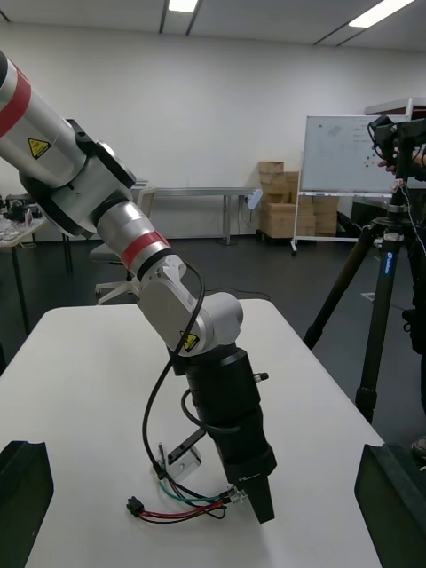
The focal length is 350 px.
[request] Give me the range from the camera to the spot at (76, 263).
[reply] Around 4059 millimetres
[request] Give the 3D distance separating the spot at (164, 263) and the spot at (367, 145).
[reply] Around 4329 millimetres
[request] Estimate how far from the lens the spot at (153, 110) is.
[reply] Around 4314 millimetres
